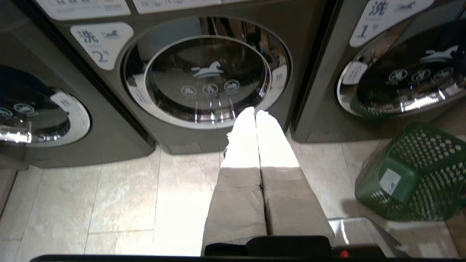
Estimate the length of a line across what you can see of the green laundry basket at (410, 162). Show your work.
Physical span ~ 40.4 cm
Edges: (410, 124), (410, 220)
Span in pixels = 220 - 124 = 96 px
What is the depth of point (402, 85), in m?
0.829
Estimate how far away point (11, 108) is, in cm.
81.2
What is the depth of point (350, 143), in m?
1.273
